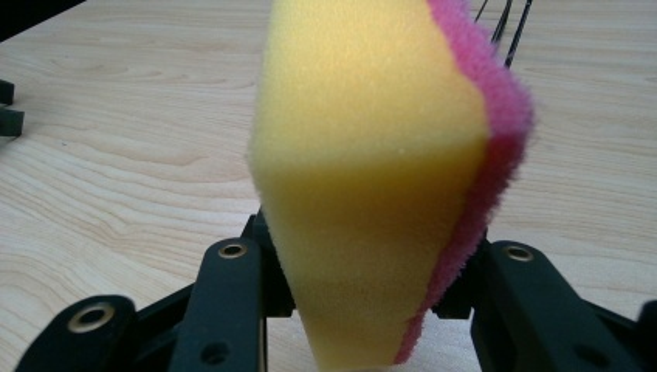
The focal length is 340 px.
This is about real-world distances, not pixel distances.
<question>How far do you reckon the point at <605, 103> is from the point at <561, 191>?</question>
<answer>93 millimetres.</answer>
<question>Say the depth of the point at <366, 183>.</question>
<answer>41 millimetres.</answer>
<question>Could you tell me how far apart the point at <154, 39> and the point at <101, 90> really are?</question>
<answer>112 millimetres.</answer>
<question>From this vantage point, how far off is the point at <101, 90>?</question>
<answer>344 millimetres.</answer>
